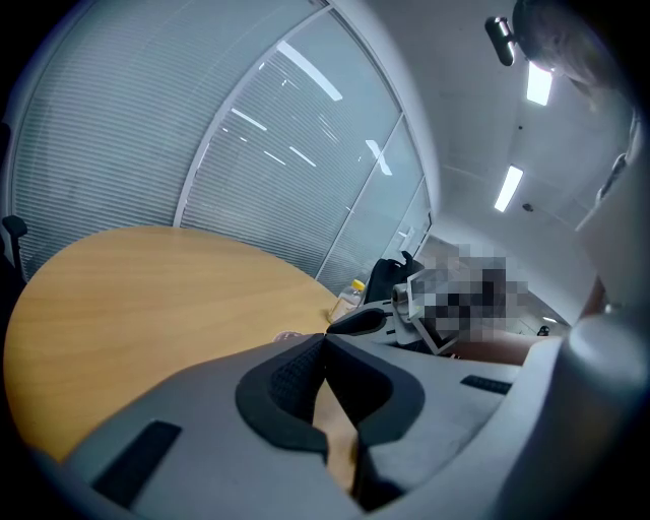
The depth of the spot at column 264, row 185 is 74.2 centimetres.
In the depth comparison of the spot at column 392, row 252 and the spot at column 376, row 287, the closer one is the spot at column 376, row 287.
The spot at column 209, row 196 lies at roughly 59.6 centimetres from the camera.
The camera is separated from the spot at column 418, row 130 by 125.7 centimetres.
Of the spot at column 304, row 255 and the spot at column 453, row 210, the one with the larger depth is the spot at column 453, row 210.
